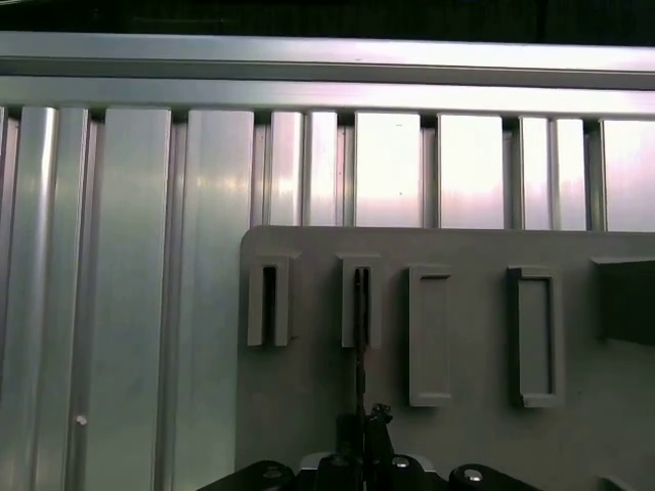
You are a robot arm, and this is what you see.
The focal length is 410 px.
[request] Checking: how far is the spot at pixel (x=648, y=205) from my camera right now?
[A] 192 mm
[B] 53 mm
[C] 367 mm
[D] 101 mm
[reply] A
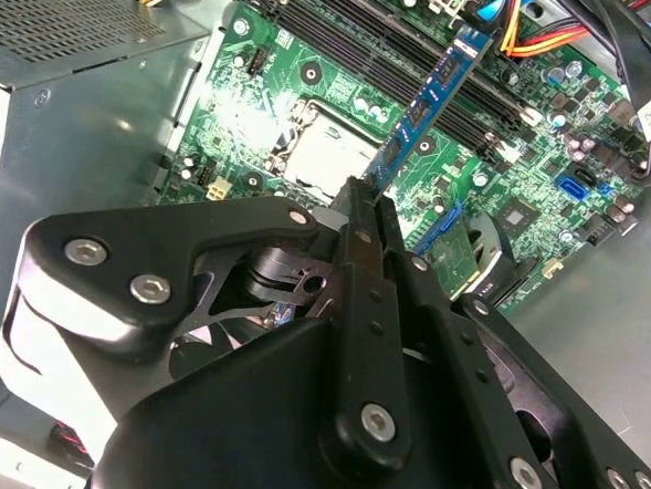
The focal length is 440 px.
[request] Checking: how far is the spot at pixel (x=69, y=291) from my camera right now?
[A] 68 mm
[B] 45 mm
[reply] A
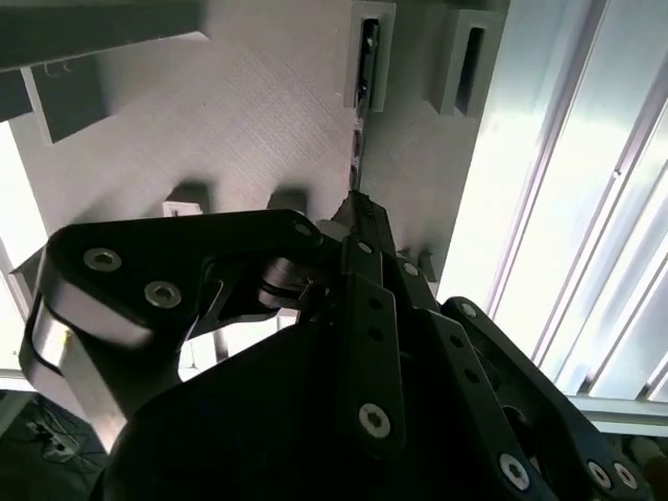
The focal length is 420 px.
[request] Checking: how far is the spot at pixel (x=472, y=54) from my camera right now?
[A] 84 mm
[B] 144 mm
[reply] B
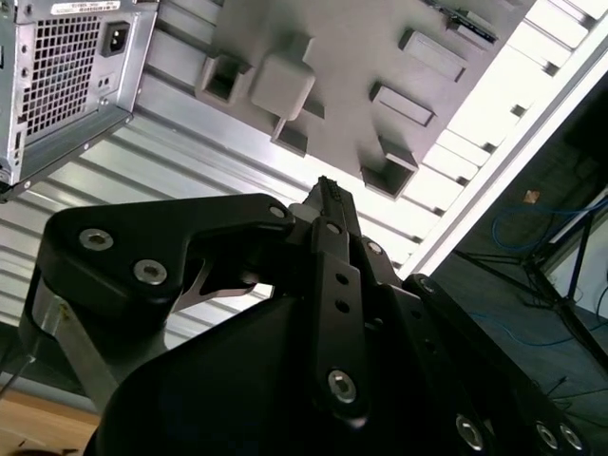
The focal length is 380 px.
[request] Checking: how far is the spot at pixel (x=374, y=159) from my camera right now?
[A] 1013 mm
[B] 361 mm
[C] 216 mm
[D] 605 mm
[reply] B
